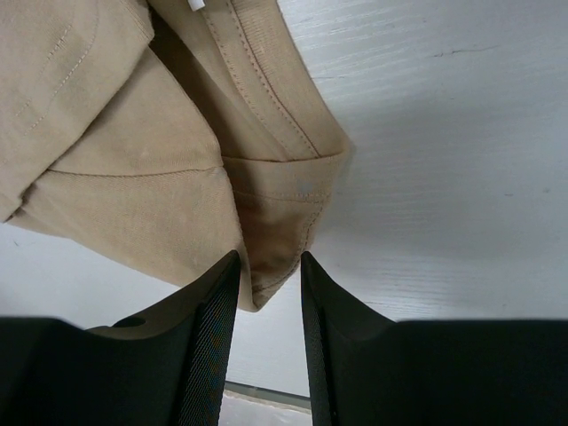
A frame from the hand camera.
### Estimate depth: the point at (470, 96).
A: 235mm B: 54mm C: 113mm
C

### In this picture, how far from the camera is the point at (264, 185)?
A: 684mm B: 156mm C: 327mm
B

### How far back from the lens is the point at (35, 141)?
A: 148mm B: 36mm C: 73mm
A

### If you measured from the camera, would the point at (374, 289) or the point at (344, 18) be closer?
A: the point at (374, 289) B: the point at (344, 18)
B

